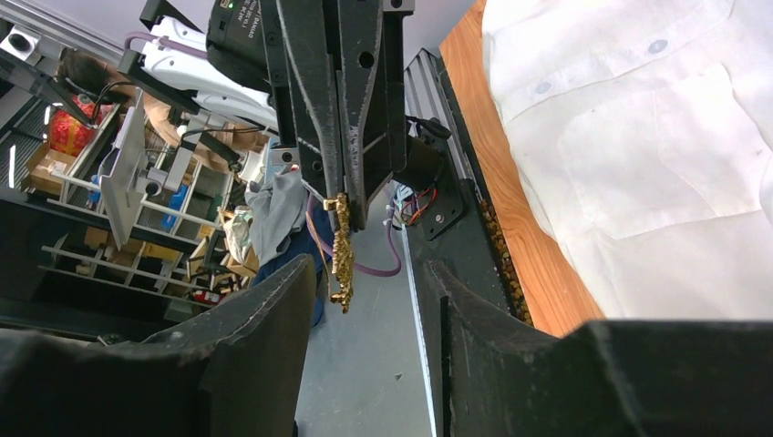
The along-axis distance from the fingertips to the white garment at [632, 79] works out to 19 centimetres.
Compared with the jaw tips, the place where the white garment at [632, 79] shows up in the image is higher.
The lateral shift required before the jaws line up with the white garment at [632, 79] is 20 centimetres right.
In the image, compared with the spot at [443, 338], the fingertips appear higher.
